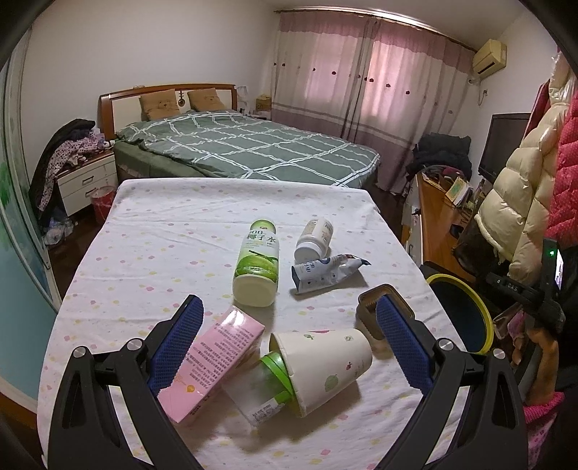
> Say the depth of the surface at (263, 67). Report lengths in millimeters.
2803mm
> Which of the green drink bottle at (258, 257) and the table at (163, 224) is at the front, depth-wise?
The green drink bottle
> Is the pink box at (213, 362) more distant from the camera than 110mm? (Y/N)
Y
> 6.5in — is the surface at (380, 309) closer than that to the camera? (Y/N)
Y
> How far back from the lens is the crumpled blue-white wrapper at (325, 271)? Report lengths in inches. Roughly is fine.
12in
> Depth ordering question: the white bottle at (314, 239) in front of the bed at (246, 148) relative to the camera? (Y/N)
Y
